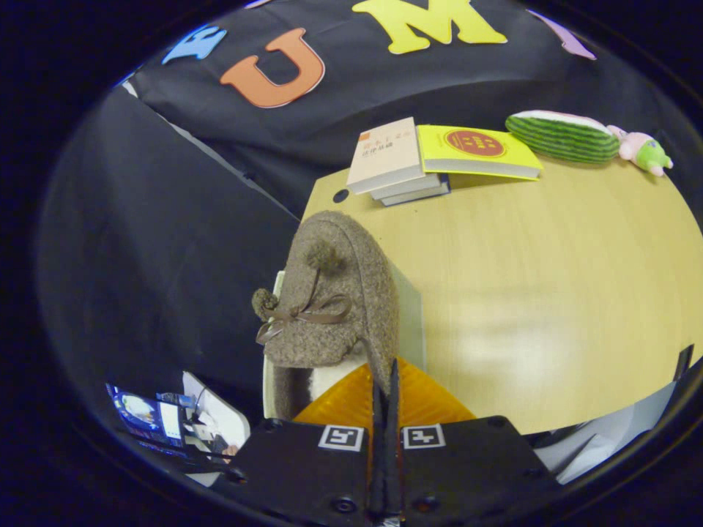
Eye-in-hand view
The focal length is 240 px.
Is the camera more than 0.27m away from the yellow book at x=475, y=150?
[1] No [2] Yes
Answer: [2] Yes
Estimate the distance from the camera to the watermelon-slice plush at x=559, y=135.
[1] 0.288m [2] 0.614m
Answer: [1] 0.288m
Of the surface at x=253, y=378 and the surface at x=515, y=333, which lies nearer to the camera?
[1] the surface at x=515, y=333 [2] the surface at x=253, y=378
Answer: [1] the surface at x=515, y=333
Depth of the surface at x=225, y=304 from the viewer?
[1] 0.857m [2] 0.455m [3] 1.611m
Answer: [1] 0.857m
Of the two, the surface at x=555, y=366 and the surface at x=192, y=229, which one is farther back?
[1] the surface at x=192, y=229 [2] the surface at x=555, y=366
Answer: [1] the surface at x=192, y=229
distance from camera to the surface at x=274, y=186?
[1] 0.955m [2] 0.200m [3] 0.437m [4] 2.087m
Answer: [1] 0.955m
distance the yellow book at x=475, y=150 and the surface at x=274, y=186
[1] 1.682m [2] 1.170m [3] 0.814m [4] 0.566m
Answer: [3] 0.814m
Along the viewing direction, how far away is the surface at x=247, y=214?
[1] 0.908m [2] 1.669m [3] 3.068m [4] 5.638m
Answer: [1] 0.908m
